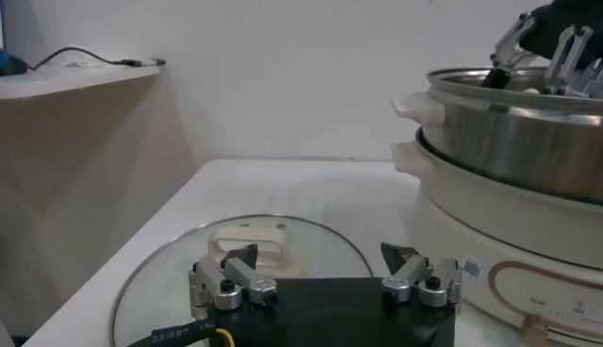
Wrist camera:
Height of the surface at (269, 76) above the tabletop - 184 millimeters
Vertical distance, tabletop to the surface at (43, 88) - 204 millimeters
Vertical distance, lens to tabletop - 260 millimeters
